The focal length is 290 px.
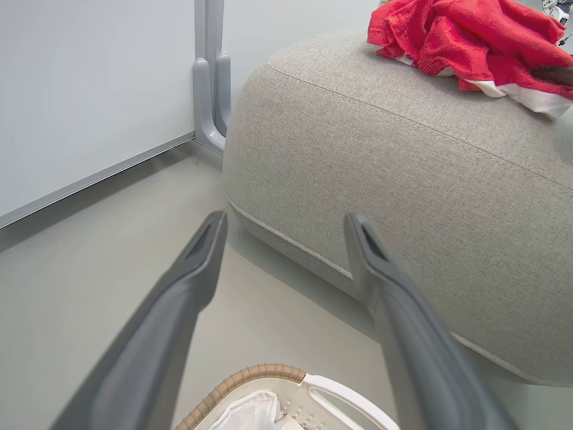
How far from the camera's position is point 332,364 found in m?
0.427

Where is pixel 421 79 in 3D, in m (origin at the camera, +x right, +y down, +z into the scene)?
(0.154, -0.155, 0.327)

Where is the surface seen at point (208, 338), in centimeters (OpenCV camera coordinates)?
(-11.1, 17.7, 41.7)

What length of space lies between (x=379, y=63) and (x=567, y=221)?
0.251m

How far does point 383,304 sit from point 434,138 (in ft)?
0.877

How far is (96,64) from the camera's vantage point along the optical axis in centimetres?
41.0

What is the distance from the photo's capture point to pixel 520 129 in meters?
0.287

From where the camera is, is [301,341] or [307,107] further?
[301,341]

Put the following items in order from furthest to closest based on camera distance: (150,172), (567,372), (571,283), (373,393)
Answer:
(150,172), (373,393), (567,372), (571,283)

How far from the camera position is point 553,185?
0.265 metres

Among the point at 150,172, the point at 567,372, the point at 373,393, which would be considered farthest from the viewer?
the point at 150,172

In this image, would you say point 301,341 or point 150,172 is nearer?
point 301,341

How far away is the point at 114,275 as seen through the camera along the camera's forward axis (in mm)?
457

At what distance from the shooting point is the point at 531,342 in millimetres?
319

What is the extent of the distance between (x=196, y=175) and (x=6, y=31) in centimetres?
40.5

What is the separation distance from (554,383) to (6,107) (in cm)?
75.4

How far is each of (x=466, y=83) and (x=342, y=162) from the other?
15.0cm

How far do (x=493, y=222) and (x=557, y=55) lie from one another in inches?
6.95

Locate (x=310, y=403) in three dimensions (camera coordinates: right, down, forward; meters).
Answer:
(0.023, 0.180, 0.281)

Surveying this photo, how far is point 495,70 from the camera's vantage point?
0.310 m

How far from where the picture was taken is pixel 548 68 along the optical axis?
0.285 metres

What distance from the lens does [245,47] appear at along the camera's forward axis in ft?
2.198
